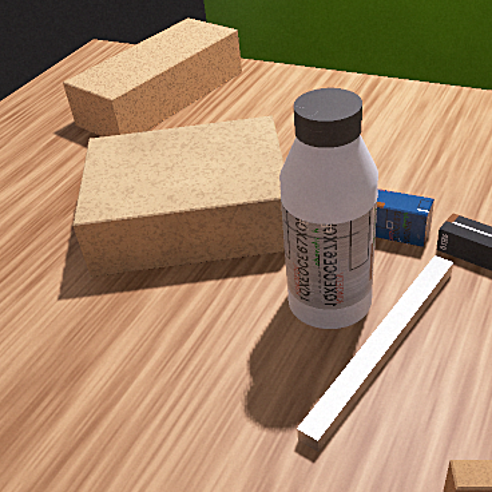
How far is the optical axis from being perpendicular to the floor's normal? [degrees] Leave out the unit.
40
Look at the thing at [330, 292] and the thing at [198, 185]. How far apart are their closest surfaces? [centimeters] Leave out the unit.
2.3
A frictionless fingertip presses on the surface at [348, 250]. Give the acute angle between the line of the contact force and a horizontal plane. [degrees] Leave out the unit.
0
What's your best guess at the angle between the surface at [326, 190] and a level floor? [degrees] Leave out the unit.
66
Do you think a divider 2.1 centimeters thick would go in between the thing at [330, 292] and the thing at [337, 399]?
No
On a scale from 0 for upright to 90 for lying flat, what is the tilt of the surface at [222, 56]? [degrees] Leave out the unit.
0
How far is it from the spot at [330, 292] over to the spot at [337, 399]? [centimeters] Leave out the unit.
5.6
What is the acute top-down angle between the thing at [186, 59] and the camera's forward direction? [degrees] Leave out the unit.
44
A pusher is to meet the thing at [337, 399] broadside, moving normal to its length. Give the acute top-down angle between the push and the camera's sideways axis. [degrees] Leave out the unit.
42
